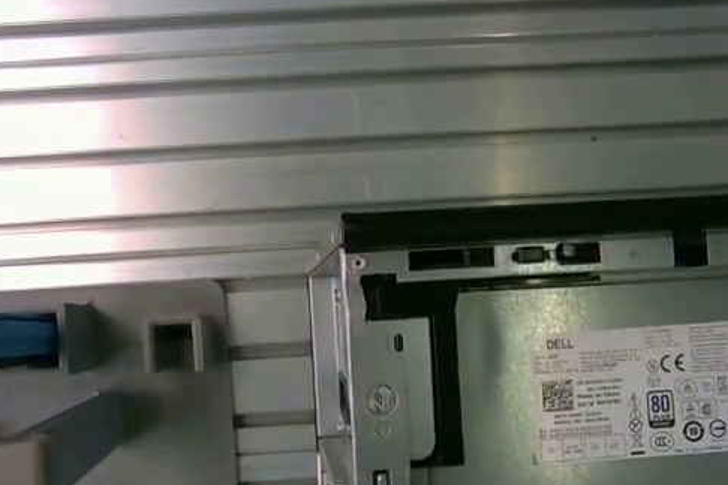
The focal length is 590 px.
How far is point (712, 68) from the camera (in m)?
0.357
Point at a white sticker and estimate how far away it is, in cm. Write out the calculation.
Position in the image: (646, 392)
Opposite edges: (644, 328), (651, 457)
Apparent size = √((651 - 644)² + (457 - 328)²) = 129 px
Real size ≈ 4.2 cm
Distance = focal length × real size / apparent size = 590 × 4.2 / 129 = 19.2 cm
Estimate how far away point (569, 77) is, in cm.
35.6
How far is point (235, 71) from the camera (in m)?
0.352
